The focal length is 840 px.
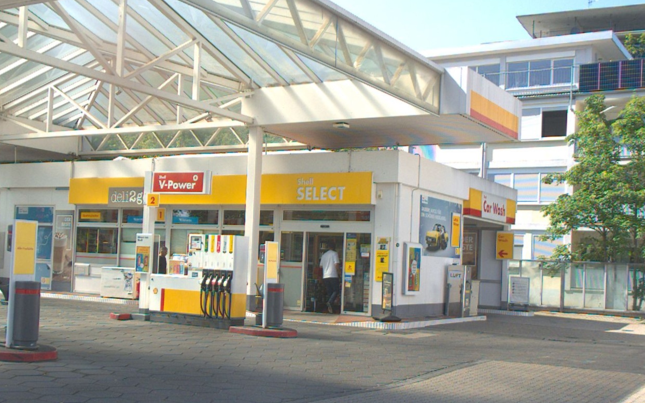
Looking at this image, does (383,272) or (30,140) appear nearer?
(383,272)

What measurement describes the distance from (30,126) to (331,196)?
42.9 feet

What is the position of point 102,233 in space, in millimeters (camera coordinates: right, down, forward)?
(-7688, 1069, 28870)

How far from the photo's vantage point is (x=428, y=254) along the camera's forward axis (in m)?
24.0

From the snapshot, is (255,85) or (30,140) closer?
(255,85)

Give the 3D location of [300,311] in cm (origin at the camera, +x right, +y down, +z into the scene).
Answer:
(-60, 287, 2290)

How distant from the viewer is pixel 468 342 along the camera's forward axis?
1723 cm

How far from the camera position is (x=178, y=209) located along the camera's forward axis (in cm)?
2553

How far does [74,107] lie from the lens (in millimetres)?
29797

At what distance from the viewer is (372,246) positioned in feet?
72.9

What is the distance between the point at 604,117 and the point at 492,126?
18.3 m

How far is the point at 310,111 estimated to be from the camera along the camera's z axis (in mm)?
22072

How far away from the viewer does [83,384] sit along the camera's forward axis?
30.8 ft

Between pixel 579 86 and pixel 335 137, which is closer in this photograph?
pixel 335 137

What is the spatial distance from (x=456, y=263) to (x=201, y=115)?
28.6ft

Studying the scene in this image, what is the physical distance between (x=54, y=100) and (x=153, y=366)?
59.3 ft

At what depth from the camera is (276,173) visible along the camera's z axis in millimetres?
23526

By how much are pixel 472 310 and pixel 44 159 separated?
712 inches

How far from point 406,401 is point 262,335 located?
296 inches

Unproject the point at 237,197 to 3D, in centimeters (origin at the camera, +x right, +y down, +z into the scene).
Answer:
(-245, -10, 2404)

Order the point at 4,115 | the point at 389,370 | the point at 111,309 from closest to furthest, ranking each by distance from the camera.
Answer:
the point at 389,370, the point at 111,309, the point at 4,115

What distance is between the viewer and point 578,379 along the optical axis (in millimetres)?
12357

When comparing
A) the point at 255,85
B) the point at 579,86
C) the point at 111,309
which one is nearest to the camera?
the point at 111,309
